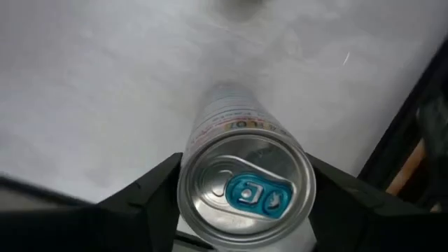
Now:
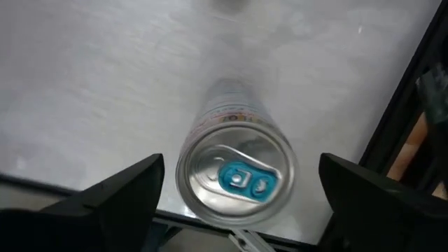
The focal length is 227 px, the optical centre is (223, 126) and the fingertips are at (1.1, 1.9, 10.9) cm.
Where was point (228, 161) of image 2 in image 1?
[237, 174]
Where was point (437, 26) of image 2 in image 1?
[436, 66]
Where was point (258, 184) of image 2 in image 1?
[271, 199]
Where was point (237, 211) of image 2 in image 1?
[247, 230]
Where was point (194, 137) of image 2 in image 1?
[197, 147]
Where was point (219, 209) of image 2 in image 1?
[226, 229]
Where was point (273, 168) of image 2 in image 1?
[287, 180]
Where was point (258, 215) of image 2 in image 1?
[271, 234]
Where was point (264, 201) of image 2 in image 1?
[277, 217]
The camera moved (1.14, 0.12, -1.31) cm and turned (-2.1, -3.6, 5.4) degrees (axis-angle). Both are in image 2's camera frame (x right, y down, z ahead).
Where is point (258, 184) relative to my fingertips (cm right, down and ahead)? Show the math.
Same point in image 1: (271, 199)
Lens distortion: small
Corrected for the turn = (271, 199) rotated by (2.1, 3.6, -5.4) degrees = (292, 186)
Disparity in x = 292 − 258 = 34 px
Pixels from centre = 292 − 223 = 69 px
Depth = (focal length × move right − pixels from centre × move ahead) / disparity = (227 × 1.14 − 69 × (-1.31)) / 34 = (258.78 − (-90.39)) / 34 = 349.17 / 34 = 10.3 cm
Right of the camera = (x − centre x) × depth / focal length = (258 − 223) × 10.3 / 227 = 1.6 cm
Down from the camera = (y − centre y) × depth / focal length = (184 − 126) × 10.3 / 227 = 2.6 cm
Offset = (right, down, depth) − fingertips = (1.6, 2.6, 10.3) − (1.1, 1.9, 10.9) = (0.5, 0.7, -0.6) cm
Between the fingers? yes
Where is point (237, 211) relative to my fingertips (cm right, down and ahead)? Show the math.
Same point in image 1: (247, 230)
Lens distortion: small
Corrected for the turn = (247, 230) rotated by (2.1, 3.6, -5.4) degrees = (270, 218)
Disparity in x = 270 − 237 = 33 px
Pixels from centre = 270 − 223 = 47 px
Depth = (focal length × move right − pixels from centre × move ahead) / disparity = (227 × 1.14 − 47 × (-1.31)) / 33 = (258.78 − (-61.57)) / 33 = 320.35 / 33 = 9.7 cm
Right of the camera = (x − centre x) × depth / focal length = (237 − 223) × 9.7 / 227 = 0.6 cm
Down from the camera = (y − centre y) × depth / focal length = (211 − 126) × 9.7 / 227 = 3.6 cm
Offset = (right, down, depth) − fingertips = (0.6, 3.6, 9.7) − (1.1, 1.9, 10.9) = (-0.5, 1.7, -1.2) cm
Between the fingers? maybe
